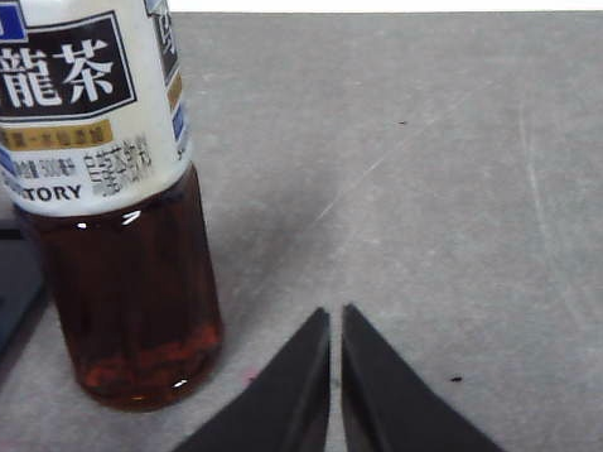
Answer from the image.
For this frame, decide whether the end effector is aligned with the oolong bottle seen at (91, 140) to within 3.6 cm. No
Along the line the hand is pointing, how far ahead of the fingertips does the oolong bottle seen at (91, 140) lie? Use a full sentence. The remaining forward travel before the fingers are even with the oolong bottle seen at (91, 140) is 2.4 in.
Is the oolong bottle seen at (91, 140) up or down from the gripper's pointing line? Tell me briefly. Move the gripper up.
